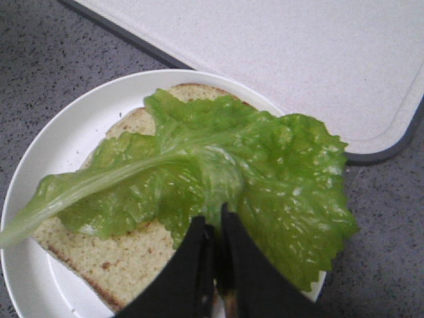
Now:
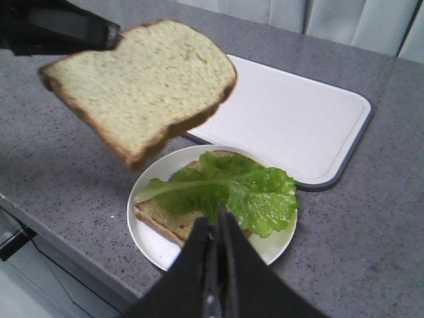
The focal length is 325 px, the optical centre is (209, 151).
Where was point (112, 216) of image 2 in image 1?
out of view
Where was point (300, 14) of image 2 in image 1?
out of view
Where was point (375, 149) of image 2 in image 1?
out of view
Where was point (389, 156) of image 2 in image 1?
out of view
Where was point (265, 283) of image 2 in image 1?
on the gripper
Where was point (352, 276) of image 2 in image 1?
out of view
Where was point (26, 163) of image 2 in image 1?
out of view
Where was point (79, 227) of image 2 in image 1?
out of view
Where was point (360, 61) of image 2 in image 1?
out of view
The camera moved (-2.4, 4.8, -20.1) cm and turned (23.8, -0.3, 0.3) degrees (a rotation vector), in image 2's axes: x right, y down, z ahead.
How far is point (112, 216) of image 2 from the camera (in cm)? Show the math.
In image 1: out of view, so can't triangulate
Estimated depth ≈ 36.9 cm
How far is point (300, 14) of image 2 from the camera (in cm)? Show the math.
In image 1: out of view, so can't triangulate
Estimated depth ≈ 71.8 cm
